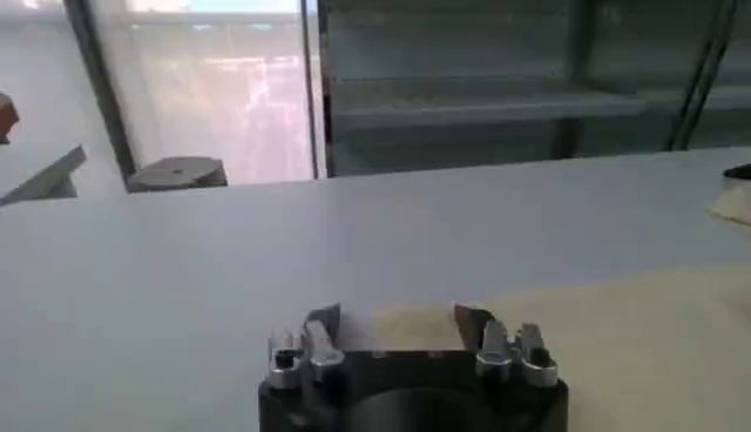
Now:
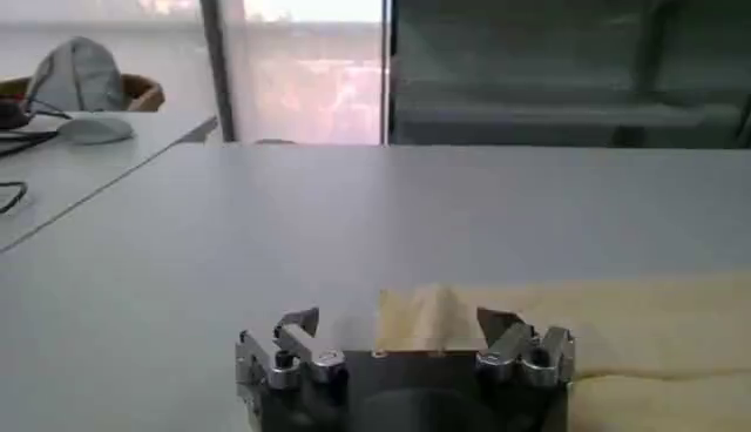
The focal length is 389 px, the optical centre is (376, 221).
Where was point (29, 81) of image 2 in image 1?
out of view
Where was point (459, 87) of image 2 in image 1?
[395, 83]
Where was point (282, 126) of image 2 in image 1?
[190, 138]
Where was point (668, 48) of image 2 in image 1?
[597, 35]
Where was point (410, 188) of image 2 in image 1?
[402, 257]
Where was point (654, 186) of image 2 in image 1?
[707, 210]
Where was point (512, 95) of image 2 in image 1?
[454, 90]
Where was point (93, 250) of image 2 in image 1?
out of view
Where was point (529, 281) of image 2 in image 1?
out of view
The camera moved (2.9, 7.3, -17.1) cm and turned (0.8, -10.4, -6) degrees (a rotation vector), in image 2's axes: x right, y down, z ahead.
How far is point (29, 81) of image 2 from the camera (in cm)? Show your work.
In image 1: out of view, so can't triangulate
Depth: about 128.0 cm
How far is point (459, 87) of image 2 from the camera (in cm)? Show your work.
In image 1: (395, 83)
Lens distortion: small
With the camera's turn undone = (395, 83) rotated by (-0.8, 10.4, 6) degrees = (481, 92)
Shift in x = 481 - 459 = 22 px
Pixels from centre = 481 - 376 = 105 px
Depth = (focal length * move right - pixels from centre * move ahead) / shift = (389 * 2.9 - 105 * (-17.1)) / 22 = (1128.1 - (-1795.5)) / 22 = 2923.6 / 22 = 132.9 cm
